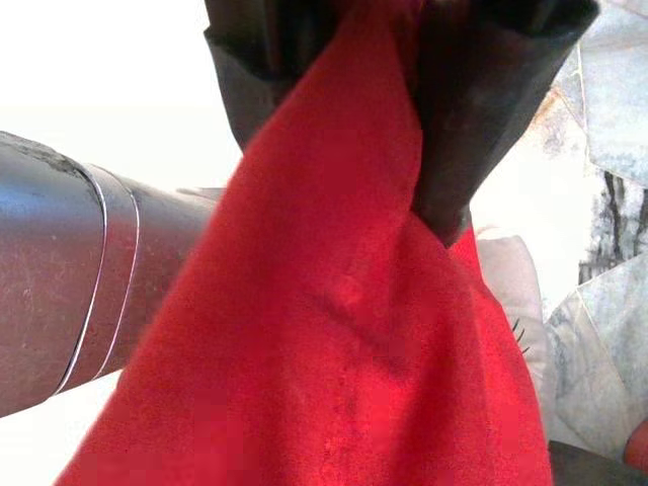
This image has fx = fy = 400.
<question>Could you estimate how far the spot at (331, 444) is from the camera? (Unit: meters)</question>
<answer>The spot at (331, 444) lies at roughly 0.062 m from the camera.</answer>
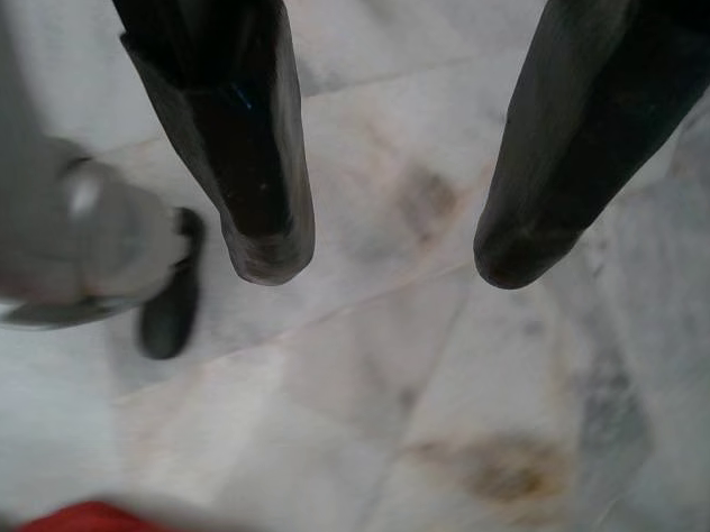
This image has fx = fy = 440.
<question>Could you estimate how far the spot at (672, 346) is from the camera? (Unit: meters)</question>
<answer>The spot at (672, 346) lies at roughly 0.778 m from the camera.</answer>
